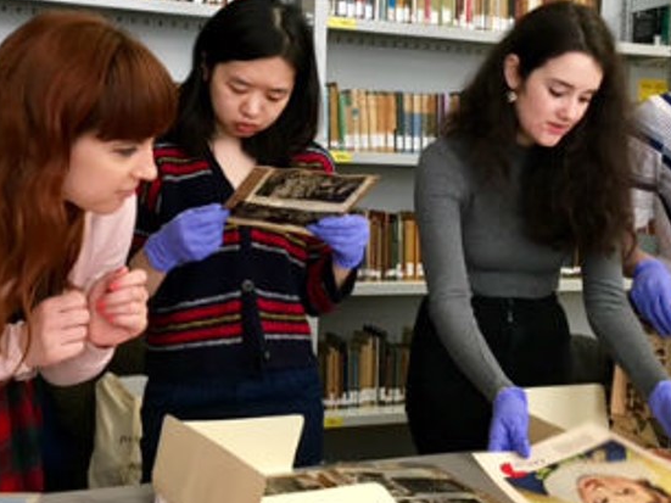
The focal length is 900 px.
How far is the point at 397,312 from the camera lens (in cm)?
359

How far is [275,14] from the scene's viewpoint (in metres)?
1.50

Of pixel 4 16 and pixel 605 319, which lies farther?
pixel 4 16

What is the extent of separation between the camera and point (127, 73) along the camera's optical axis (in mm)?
1075

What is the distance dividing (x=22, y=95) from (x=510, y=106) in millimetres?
907

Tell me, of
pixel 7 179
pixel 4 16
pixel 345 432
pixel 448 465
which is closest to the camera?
pixel 7 179

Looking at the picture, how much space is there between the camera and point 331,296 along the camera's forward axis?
1.63 m

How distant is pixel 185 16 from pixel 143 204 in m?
1.68

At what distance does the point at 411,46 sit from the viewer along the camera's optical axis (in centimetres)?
350

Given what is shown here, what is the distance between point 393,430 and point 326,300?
215 cm

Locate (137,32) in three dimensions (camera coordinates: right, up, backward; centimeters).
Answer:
(-69, 76, -315)

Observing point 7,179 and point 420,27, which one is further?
point 420,27

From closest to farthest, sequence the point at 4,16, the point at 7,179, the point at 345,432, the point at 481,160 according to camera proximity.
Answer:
the point at 7,179 → the point at 481,160 → the point at 4,16 → the point at 345,432

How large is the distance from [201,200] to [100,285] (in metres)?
0.33

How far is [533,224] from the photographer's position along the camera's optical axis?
1.62 meters

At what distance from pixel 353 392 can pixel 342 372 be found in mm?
93

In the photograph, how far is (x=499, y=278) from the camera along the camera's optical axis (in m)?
1.65

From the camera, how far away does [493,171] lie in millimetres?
1604

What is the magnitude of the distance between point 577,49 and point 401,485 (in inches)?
32.3

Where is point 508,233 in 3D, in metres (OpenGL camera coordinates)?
(0.31, 0.03, -1.63)

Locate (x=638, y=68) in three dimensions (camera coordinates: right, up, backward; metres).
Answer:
(1.27, 0.77, -3.77)

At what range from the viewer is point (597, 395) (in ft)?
4.68

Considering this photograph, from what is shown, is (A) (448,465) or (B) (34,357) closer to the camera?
(B) (34,357)
